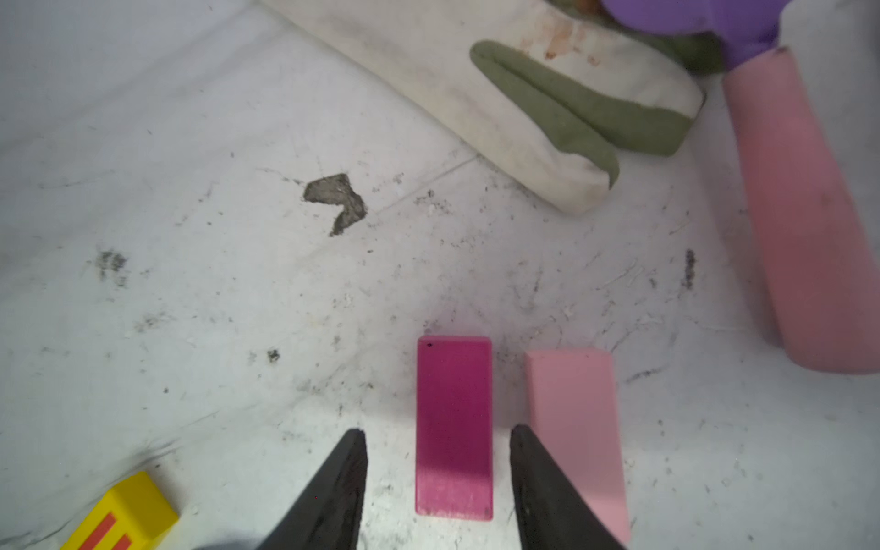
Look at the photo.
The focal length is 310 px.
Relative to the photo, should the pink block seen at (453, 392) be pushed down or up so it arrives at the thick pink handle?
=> up
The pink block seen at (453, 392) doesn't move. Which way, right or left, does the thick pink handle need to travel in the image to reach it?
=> left
